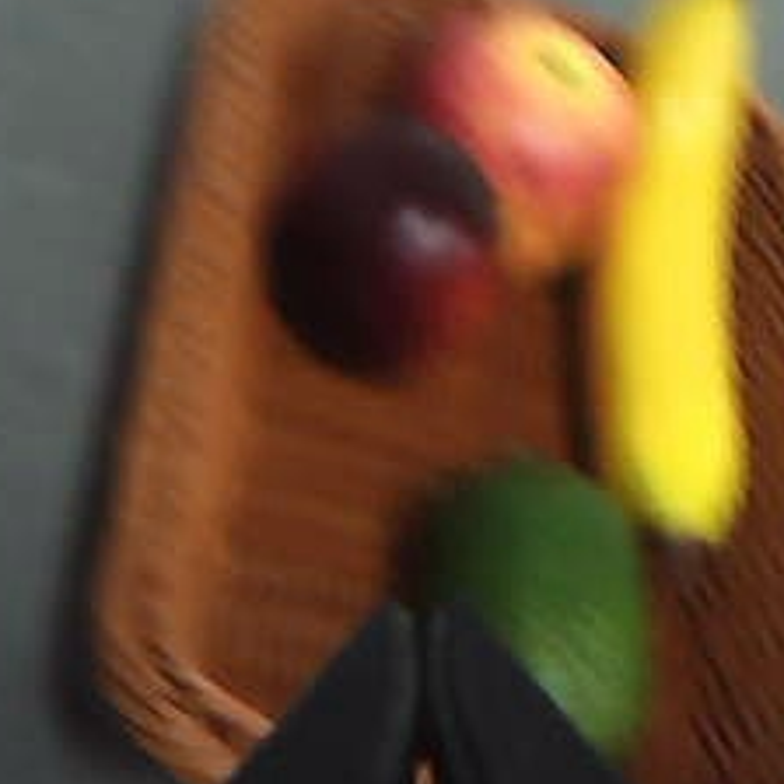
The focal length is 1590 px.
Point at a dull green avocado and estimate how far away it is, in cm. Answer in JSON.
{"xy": [544, 589], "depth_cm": 33.3}
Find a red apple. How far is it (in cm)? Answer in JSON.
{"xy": [523, 120], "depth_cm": 43.5}
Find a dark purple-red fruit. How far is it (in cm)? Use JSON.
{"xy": [383, 243], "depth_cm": 39.5}
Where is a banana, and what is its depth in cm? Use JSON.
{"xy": [670, 267], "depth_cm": 45.4}
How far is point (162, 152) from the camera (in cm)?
47.5
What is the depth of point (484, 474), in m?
0.37
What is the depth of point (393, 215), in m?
0.40
